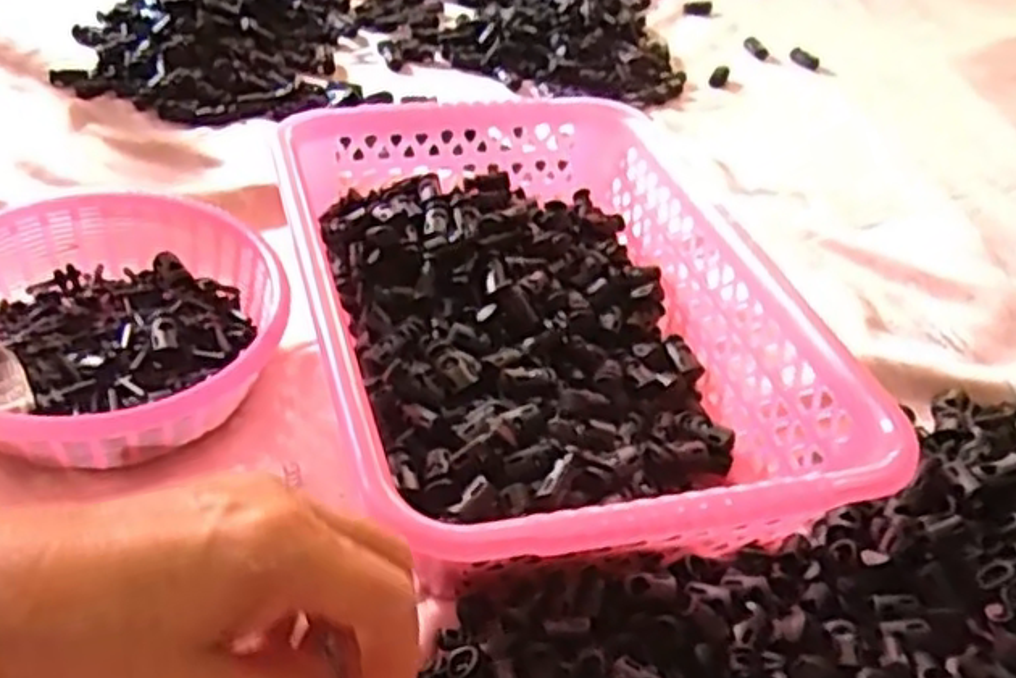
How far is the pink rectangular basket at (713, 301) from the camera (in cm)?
44.4
